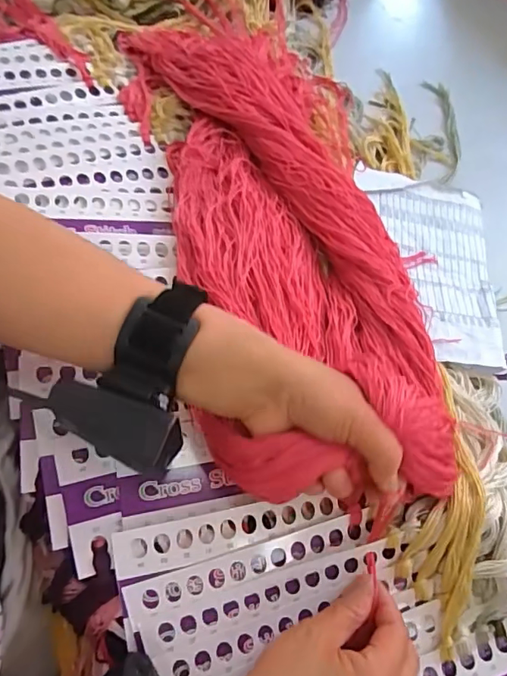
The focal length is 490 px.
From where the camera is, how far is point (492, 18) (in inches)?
27.14

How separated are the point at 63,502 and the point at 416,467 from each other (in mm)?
214

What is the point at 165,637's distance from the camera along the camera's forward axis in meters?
0.293

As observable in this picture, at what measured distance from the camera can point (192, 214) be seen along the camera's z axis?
0.412m

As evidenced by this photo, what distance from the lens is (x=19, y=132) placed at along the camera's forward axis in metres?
0.459

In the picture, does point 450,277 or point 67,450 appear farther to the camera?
point 450,277

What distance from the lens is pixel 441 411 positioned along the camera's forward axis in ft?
0.947

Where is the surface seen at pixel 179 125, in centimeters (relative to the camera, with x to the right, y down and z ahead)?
(-6.3, -19.4, 49.5)

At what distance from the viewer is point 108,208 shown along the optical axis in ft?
1.402

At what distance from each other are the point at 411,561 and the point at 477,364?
0.173 m

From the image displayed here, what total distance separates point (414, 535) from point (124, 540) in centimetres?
18.1

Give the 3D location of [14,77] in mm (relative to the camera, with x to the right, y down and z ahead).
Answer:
(-215, -236, 512)

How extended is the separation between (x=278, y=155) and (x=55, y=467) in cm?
30.0

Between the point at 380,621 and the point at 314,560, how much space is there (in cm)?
5.4

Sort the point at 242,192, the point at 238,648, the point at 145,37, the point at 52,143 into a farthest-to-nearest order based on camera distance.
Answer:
the point at 145,37 > the point at 52,143 > the point at 242,192 > the point at 238,648

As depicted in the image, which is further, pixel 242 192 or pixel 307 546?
pixel 242 192

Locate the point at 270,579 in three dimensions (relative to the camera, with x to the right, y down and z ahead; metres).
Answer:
(0.014, 0.156, 0.302)

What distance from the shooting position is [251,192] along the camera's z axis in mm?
412

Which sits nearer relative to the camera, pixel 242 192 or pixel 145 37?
pixel 242 192

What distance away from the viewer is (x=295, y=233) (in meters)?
0.409

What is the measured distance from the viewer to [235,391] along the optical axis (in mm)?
274

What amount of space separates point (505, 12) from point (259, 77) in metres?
0.459

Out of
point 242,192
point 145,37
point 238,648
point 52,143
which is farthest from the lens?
point 145,37
